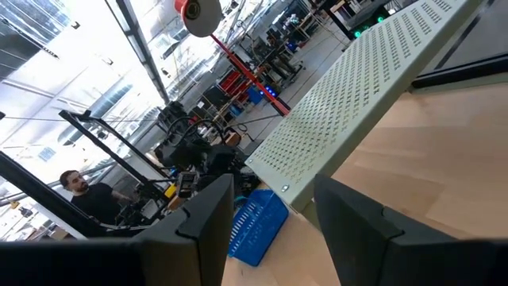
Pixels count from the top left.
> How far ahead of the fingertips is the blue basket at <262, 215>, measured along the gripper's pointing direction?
About 30.9 cm
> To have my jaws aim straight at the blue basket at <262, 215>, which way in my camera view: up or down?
Down
